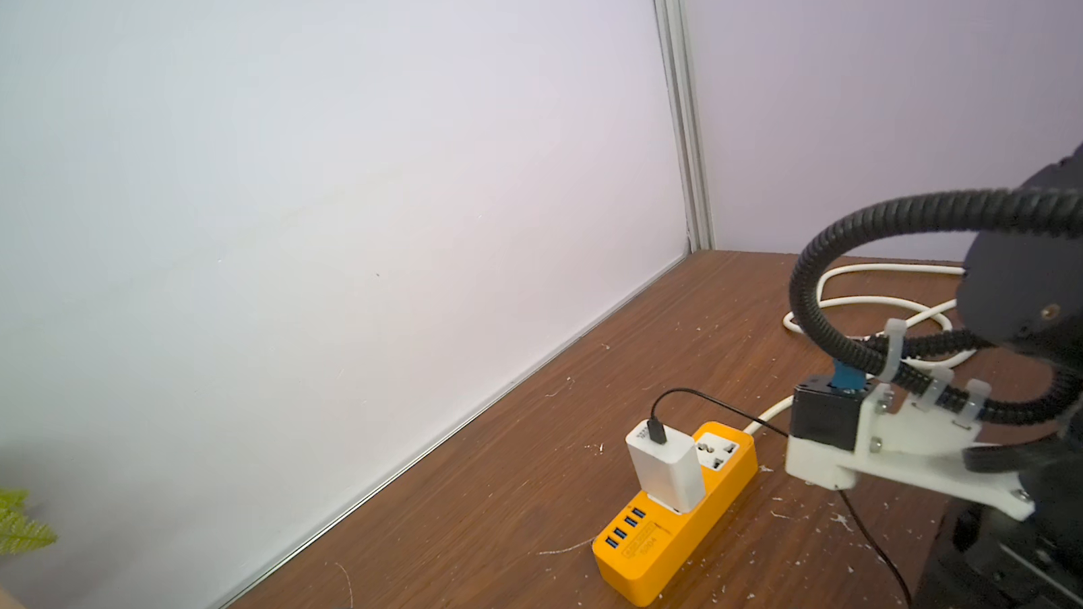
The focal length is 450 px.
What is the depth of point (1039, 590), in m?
0.153
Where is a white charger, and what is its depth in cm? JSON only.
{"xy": [666, 462], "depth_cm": 32.1}
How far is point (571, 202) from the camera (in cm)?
64.3
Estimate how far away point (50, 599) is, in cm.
40.3
